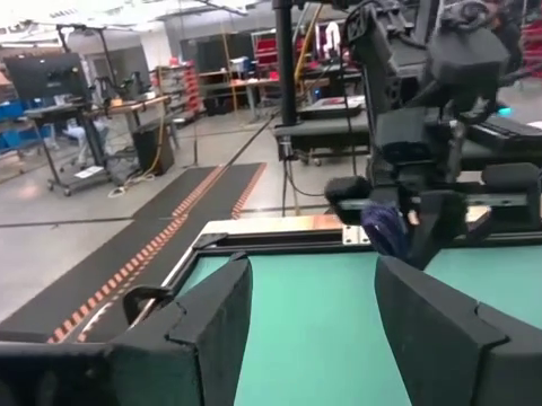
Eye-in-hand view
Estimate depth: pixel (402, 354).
9 centimeters
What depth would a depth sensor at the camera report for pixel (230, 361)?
8 centimeters
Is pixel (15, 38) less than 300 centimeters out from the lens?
No
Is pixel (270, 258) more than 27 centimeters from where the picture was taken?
Yes
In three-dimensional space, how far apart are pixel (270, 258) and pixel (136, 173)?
392 centimeters
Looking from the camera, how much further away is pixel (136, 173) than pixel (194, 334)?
418 centimeters
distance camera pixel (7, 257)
276 centimeters
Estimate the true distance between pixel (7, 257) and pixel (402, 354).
336 centimeters
